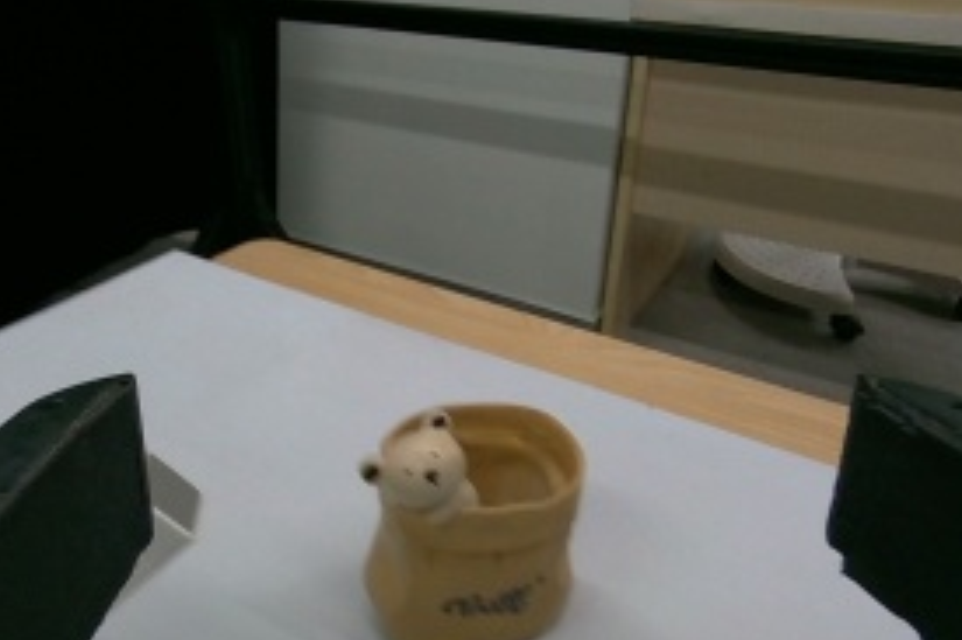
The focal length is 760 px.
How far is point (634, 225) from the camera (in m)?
1.546
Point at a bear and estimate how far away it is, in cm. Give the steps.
Position in the image: (418, 466)
Endpoints: (398, 438), (455, 513)
Apparent size = √((455 − 398)² + (513 − 438)²) = 94 px
Real size ≈ 3.2 cm
Depth = focal length × real size / apparent size = 760 × 3.2 / 94 = 25.9 cm
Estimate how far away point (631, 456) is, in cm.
40.3
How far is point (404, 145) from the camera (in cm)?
165.4
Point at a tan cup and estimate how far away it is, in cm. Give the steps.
Position in the image: (467, 578)
Endpoints: (381, 520), (569, 540)
Apparent size = √((569 − 381)² + (540 − 520)²) = 189 px
Real size ≈ 6.9 cm
Depth = focal length × real size / apparent size = 760 × 6.9 / 189 = 27.7 cm
